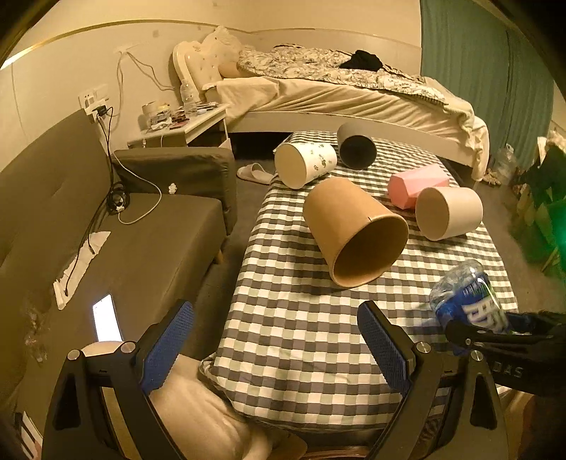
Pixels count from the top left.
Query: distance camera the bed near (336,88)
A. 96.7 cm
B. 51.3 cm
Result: A.
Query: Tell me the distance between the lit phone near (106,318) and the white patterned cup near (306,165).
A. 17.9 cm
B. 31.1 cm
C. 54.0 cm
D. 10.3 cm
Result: C.
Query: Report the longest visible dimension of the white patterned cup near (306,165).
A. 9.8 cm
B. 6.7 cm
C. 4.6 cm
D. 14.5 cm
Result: A.
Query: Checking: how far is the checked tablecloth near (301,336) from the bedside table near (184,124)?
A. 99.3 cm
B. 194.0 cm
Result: A.
